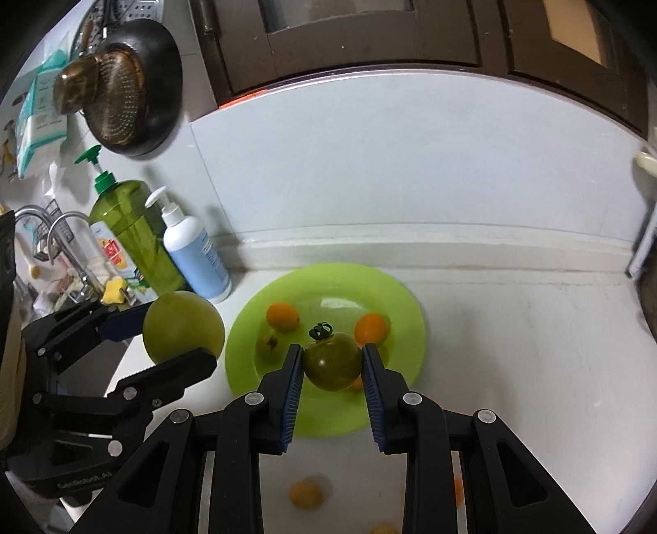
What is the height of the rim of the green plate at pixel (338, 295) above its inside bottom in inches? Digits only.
0.6
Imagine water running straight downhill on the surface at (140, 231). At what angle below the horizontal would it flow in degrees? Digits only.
88
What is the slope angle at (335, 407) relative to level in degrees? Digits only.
19
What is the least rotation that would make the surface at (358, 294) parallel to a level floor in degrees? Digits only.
24
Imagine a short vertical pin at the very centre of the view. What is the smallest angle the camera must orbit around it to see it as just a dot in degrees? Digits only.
50
